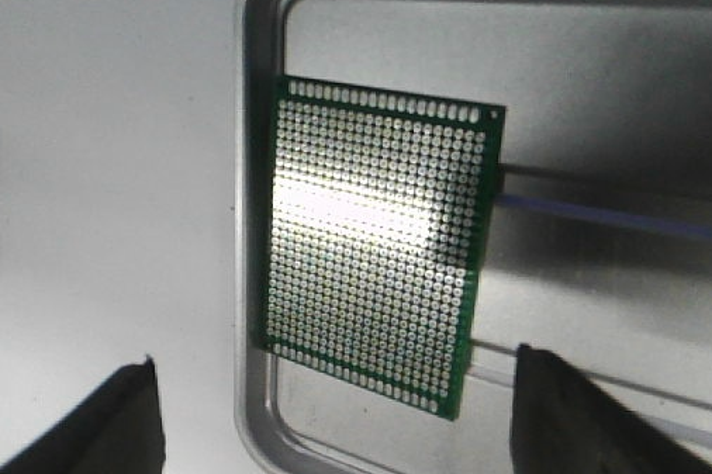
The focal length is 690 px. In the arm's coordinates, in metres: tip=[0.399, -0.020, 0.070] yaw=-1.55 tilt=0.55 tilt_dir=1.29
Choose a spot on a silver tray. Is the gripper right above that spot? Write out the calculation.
Silver tray: at (628, 51)
Where the gripper would land: (463, 307)
Offset right in the image ≈ 0.033 m
Offset up in the image ≈ 0.059 m
Image right, in the arm's axes = (cos(yaw), sin(yaw)) = (cos(-1.55), sin(-1.55)) = (0.021, -1.000)
Image up, in the arm's axes = (-sin(yaw), cos(yaw)) = (1.000, 0.021)
Move = offset right × image right + offset up × image up = 0.033 × (0.021, -1.000) + 0.059 × (1.000, 0.021) = (0.060, -0.032) m
New position = tip + move = (0.399, -0.020) + (0.060, -0.032) = (0.459, -0.052) m
Distance to move = √(0.060² + (-0.032)²) = 0.068 m
Lined up (within 0.02 m)? 0.068 ≥ 0.02, so no
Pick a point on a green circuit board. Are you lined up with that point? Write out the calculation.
Green circuit board: at (387, 175)
Where the gripper would land: (463, 307)
Offset right in the image ≈ -0.019 m
Offset up in the image ≈ 0.032 m
Image right, in the arm's axes = (cos(yaw), sin(yaw)) = (cos(-1.55), sin(-1.55)) = (0.021, -1.000)
Image up, in the arm's axes = (-sin(yaw), cos(yaw)) = (1.000, 0.021)
Move = offset right × image right + offset up × image up = -0.019 × (0.021, -1.000) + 0.032 × (1.000, 0.021) = (0.032, 0.020) m
New position = tip + move = (0.399, -0.020) + (0.032, 0.020) = (0.431, 0.000) m
Distance to move = √(0.032² + 0.020²) = 0.038 m
Lined up (within 0.02 m)? 0.038 ≥ 0.02, so no
